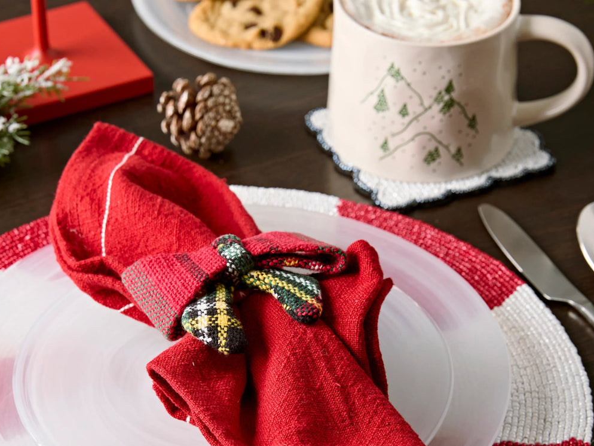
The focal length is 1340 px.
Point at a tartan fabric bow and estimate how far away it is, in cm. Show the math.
Location: (224, 277)
Edges: (135, 302), (345, 263)
Apparent span = √((345 − 135)² + (302 − 263)²) = 214 px
Actual span ≈ 10.3 cm
Distance from the camera = focal length × actual span ÷ apparent span = 1340 × 10.3 ÷ 214 = 64.5 cm
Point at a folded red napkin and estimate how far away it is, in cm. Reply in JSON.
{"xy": [281, 351], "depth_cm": 63.0}
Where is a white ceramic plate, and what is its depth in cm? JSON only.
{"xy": [120, 431], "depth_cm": 66.7}
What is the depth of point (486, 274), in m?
0.772
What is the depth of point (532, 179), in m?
0.864
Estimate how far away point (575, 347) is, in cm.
73.2
